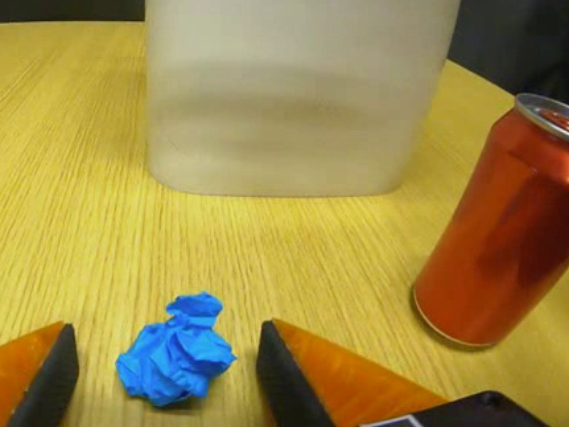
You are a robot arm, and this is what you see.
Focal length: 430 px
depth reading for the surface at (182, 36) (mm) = 184
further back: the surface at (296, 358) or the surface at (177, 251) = surface at (177, 251)
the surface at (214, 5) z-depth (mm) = 174
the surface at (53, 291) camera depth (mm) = 164
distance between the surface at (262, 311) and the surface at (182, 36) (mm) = 153
